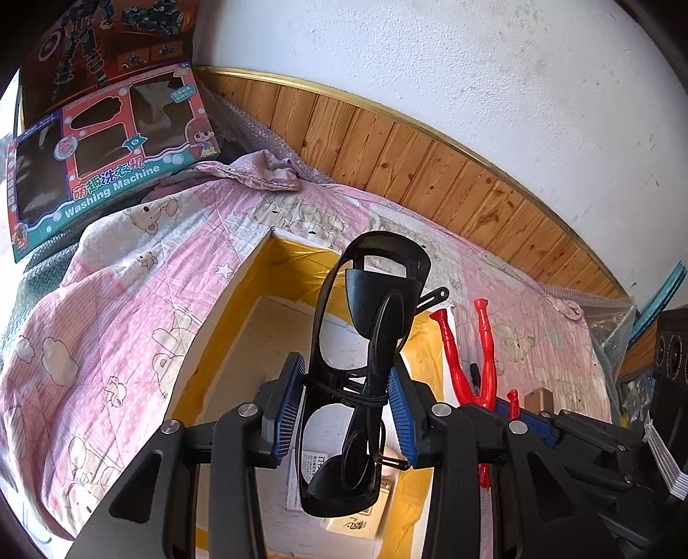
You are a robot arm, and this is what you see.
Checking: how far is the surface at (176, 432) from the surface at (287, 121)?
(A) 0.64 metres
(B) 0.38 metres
(A)

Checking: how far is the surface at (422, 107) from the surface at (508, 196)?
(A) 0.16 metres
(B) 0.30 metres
(B)

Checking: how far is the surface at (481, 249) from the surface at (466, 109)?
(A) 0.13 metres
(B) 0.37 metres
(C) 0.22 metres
(B)

